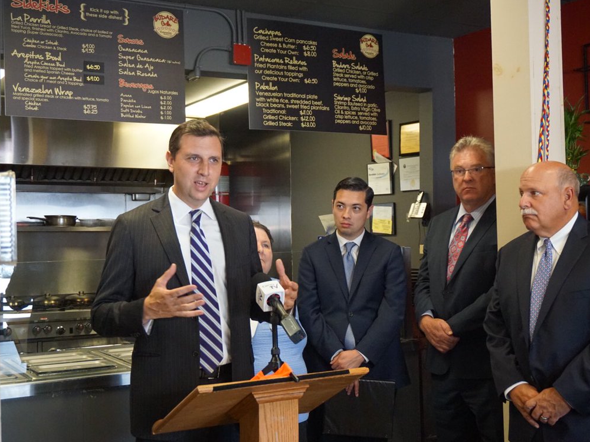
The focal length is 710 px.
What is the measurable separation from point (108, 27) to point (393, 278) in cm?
217

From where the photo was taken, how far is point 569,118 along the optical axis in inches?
128

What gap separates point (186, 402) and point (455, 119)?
3.97 m

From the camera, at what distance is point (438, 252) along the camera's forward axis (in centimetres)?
325

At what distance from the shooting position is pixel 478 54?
16.5 ft

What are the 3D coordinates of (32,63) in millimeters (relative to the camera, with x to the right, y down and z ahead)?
(-1420, -853, 3807)

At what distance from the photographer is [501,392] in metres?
2.61

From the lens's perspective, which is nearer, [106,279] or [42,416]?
[106,279]

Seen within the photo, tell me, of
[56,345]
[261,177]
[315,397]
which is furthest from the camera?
[261,177]

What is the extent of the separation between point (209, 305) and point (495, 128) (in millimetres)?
1641

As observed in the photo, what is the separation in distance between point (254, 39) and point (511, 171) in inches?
78.7

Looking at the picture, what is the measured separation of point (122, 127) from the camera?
6162 mm

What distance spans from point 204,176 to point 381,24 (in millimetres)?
2899

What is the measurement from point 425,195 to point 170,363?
3.34 meters

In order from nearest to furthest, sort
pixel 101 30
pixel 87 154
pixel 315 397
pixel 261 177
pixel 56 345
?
pixel 315 397, pixel 101 30, pixel 56 345, pixel 87 154, pixel 261 177

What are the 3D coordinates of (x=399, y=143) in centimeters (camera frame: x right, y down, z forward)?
(82, -61, 553)

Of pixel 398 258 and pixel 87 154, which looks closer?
pixel 398 258

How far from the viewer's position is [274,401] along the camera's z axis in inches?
70.9

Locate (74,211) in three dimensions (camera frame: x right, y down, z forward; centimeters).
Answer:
(-198, -8, 632)

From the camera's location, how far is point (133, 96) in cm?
406

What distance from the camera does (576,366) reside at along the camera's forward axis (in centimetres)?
240

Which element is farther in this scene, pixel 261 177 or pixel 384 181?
pixel 261 177

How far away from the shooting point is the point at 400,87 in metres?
5.01
